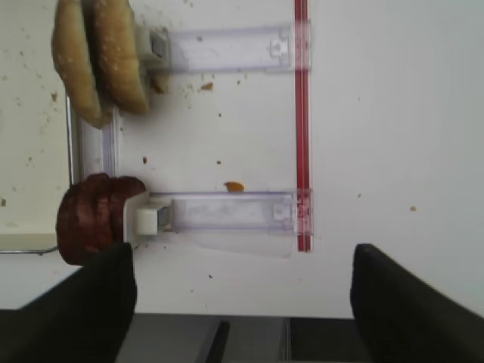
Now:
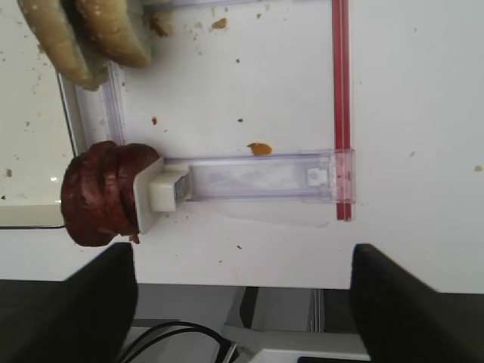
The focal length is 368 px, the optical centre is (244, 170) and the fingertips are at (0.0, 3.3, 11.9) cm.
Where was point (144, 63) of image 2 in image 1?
[144, 111]
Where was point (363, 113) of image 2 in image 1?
[319, 160]
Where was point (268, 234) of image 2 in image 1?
[237, 263]
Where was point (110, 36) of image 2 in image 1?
[122, 86]
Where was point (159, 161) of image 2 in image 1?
[145, 193]
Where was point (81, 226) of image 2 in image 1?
[71, 244]
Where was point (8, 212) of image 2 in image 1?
out of view
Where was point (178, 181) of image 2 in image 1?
[161, 209]
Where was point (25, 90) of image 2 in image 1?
[33, 130]
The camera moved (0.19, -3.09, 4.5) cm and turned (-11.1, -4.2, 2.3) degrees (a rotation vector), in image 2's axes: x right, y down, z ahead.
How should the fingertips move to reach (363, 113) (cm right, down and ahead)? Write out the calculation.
Match in image 1: (319, 160)
Lens distortion: small
Without the rotation = (319, 160) rotated by (11.1, 4.2, -2.3) degrees = (348, 83)
Disparity in y = 83 - 113 = -30 px
Pixels from centre = 83 - 170 = -87 px
Depth = (focal length * move down - pixels from centre * move ahead) / disparity = (368 * (-3.09) - (-87) * 4.5) / (-30) = (-1137.12 - (-391.5)) / (-30) = -745.62 / (-30) = 24.9 cm
Right of the camera = (x - centre x) * depth / focal length = (363 - 244) * 24.9 / 368 = 8.1 cm
Down from the camera = (y - centre y) * depth / focal length = (113 - 170) * 24.9 / 368 = -3.9 cm
From the fingertips = (right, down, depth) - fingertips = (8.1, -3.9, 24.9) - (0.0, 3.3, 11.9) = (8.1, -7.2, 13.0) cm
Between the fingers? no
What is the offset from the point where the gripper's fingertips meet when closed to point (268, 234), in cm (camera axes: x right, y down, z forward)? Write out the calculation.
Match in image 1: (237, 263)
Lens distortion: small
Without the rotation = (237, 263) rotated by (11.1, 4.2, -2.3) degrees = (266, 190)
Disparity in y = 190 - 234 = -44 px
Pixels from centre = 190 - 170 = 20 px
Depth = (focal length * move down - pixels from centre * move ahead) / disparity = (368 * (-3.09) - 20 * 4.5) / (-44) = (-1137.12 - 90) / (-44) = -1227.12 / (-44) = 27.9 cm
Right of the camera = (x - centre x) * depth / focal length = (268 - 244) * 27.9 / 368 = 1.8 cm
Down from the camera = (y - centre y) * depth / focal length = (234 - 170) * 27.9 / 368 = 4.9 cm
From the fingertips = (right, down, depth) - fingertips = (1.8, 4.9, 27.9) - (0.0, 3.3, 11.9) = (1.8, 1.6, 16.0) cm
Between the fingers? no
